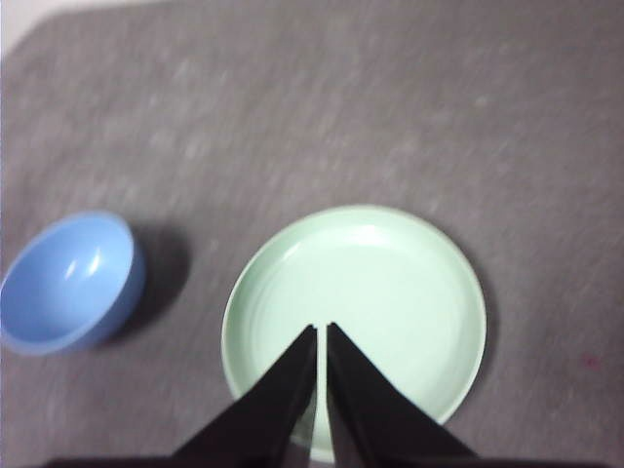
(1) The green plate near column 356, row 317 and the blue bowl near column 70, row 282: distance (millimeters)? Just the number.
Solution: 290
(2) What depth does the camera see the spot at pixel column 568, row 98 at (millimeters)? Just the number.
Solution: 425
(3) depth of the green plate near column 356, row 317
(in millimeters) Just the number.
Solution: 354
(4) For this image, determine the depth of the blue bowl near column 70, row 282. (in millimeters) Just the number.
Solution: 439
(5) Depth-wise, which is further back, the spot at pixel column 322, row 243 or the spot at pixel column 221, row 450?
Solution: spot at pixel column 322, row 243
